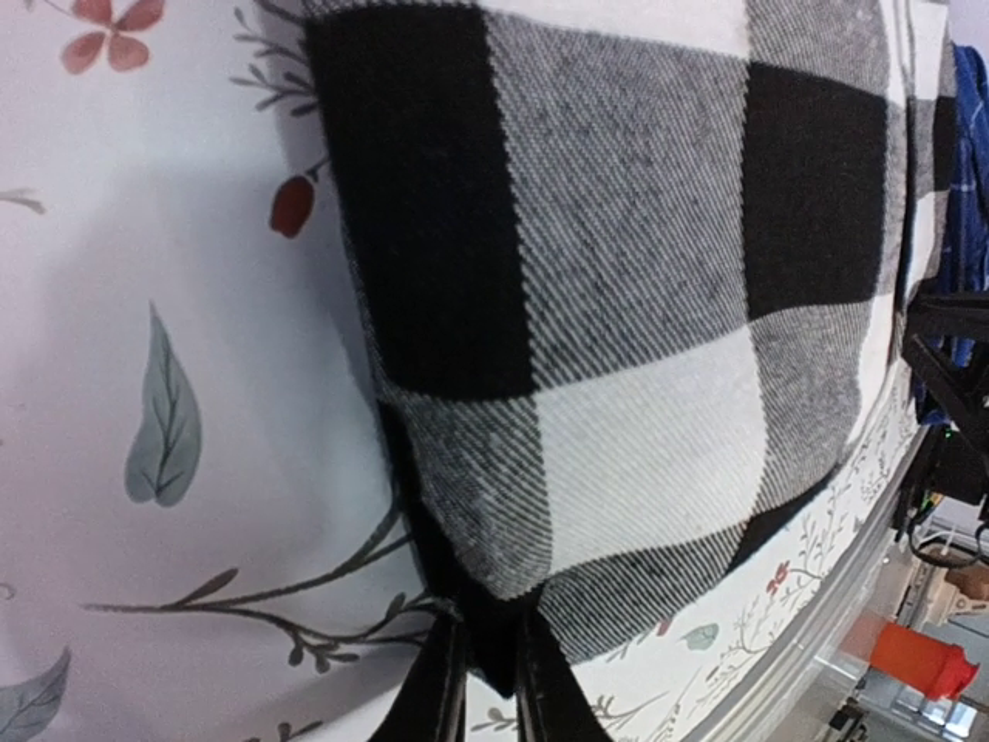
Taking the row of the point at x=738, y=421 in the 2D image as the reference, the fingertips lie below it.
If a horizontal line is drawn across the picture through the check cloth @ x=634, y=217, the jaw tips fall below it.
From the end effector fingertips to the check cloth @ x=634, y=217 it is 7.9 centimetres.
